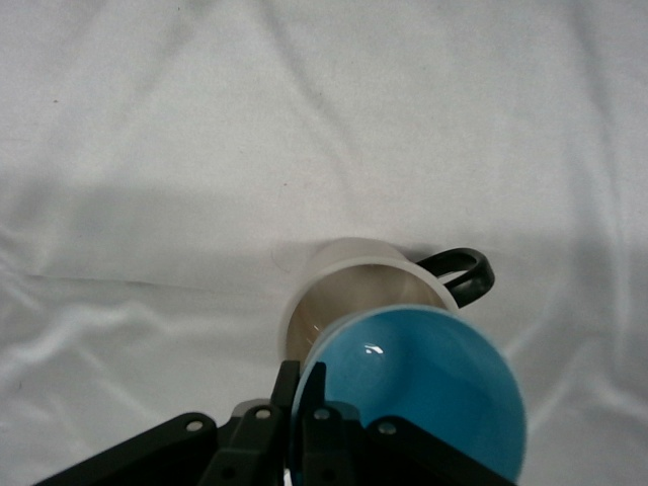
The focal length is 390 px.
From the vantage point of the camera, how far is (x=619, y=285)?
0.278m

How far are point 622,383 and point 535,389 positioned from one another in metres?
0.065

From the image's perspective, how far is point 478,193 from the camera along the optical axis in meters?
0.267

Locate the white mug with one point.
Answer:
(349, 289)

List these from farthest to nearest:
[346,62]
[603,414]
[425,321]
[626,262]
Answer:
[603,414] → [626,262] → [346,62] → [425,321]

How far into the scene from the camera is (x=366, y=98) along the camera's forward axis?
0.844ft

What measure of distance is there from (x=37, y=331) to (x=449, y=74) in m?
0.343

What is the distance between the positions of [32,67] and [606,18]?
37.1 cm

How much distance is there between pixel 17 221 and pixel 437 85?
0.303m

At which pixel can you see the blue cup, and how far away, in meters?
[425, 389], 0.180 meters

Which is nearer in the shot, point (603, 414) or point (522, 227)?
point (522, 227)

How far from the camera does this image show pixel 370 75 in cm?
25.5

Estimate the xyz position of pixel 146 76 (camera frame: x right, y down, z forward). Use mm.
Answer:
(-119, -112, 256)

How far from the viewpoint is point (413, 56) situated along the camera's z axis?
0.828ft

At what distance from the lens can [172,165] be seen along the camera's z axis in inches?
10.46

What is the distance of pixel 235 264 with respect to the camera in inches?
10.91

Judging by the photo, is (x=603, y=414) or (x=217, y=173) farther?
(x=603, y=414)

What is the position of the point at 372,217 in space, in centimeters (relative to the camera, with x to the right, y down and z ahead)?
(3.1, -2.1, 27.1)

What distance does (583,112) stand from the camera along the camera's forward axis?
25.8cm
